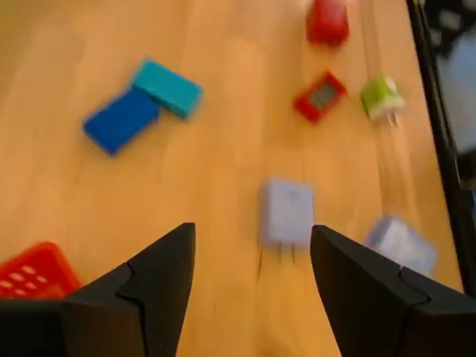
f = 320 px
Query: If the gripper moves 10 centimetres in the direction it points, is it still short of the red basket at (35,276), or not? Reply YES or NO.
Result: NO
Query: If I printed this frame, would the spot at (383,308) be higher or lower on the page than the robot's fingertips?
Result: lower
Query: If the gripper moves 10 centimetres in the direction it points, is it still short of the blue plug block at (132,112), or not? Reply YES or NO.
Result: YES
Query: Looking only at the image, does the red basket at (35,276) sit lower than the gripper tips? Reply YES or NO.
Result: YES
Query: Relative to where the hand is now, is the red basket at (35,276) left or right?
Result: left
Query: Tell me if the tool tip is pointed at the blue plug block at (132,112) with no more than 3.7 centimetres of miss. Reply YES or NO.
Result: NO
